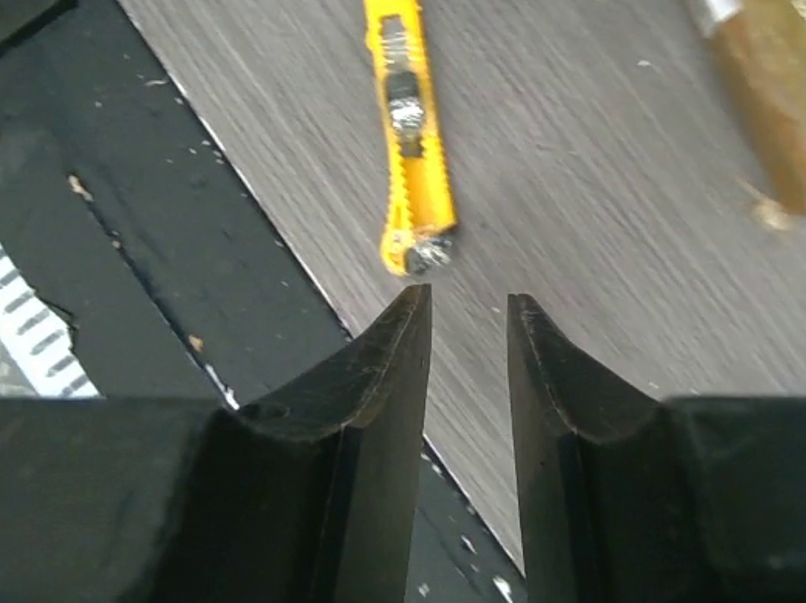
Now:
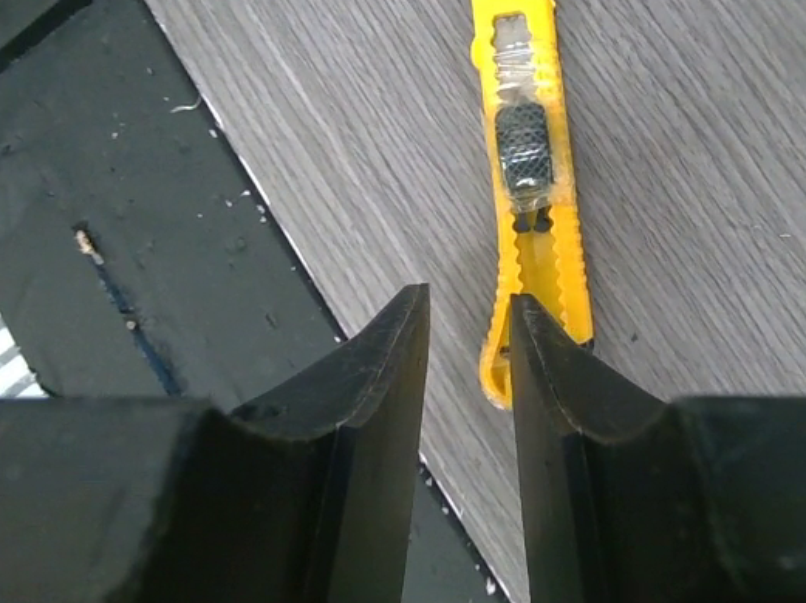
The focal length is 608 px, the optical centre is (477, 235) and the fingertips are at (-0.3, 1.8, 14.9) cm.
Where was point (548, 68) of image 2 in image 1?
[417, 50]
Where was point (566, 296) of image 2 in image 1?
[434, 196]
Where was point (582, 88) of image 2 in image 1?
[440, 63]
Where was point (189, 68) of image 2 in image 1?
[158, 54]
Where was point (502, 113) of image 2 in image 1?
[388, 78]
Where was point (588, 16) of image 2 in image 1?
[443, 17]
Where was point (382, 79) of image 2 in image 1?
[305, 60]
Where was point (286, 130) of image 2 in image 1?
[236, 97]
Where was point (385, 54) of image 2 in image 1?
[306, 43]
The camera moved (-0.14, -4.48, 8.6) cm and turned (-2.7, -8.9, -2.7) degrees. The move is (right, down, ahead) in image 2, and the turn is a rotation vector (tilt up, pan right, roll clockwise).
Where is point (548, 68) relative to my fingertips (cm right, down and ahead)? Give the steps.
Same point in image 1: (417, 50)
Lens distortion: small
Without the rotation = (417, 50) rotated by (2.7, 8.9, 2.7) degrees = (521, 18)
Shift in y = 18 - 68 = -50 px
Pixels from centre = 18 - 235 = -217 px
Depth = (focal length * move down - pixels from centre * move ahead) / shift = (608 * (-4.48) - (-217) * 8.6) / (-50) = (-2723.84 - (-1866.2)) / (-50) = -857.64 / (-50) = 17.2 cm
Right of the camera = (x - centre x) * depth / focal length = (548 - 477) * 17.2 / 608 = 2.0 cm
Down from the camera = (y - centre y) * depth / focal length = (68 - 235) * 17.2 / 608 = -4.7 cm
Offset = (right, down, depth) - fingertips = (2.0, -4.7, 17.2) - (-0.3, 1.8, 14.9) = (2.3, -6.5, 2.3) cm
Would closing now pinch that exact spot? no
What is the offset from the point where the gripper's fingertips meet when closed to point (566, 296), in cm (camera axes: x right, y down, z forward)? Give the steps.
Same point in image 1: (434, 196)
Lens distortion: small
Without the rotation = (434, 196) rotated by (2.7, 8.9, 2.7) degrees = (531, 167)
Shift in y = 167 - 296 = -129 px
Pixels from centre = 167 - 235 = -68 px
Depth = (focal length * move down - pixels from centre * move ahead) / shift = (608 * (-4.48) - (-68) * 8.6) / (-129) = (-2723.84 - (-584.8)) / (-129) = -2139.04 / (-129) = 16.6 cm
Right of the camera = (x - centre x) * depth / focal length = (566 - 477) * 16.6 / 608 = 2.4 cm
Down from the camera = (y - centre y) * depth / focal length = (296 - 235) * 16.6 / 608 = 1.7 cm
Offset = (right, down, depth) - fingertips = (2.4, 1.7, 16.6) - (-0.3, 1.8, 14.9) = (2.7, -0.1, 1.7) cm
Would closing now pinch that exact spot? maybe
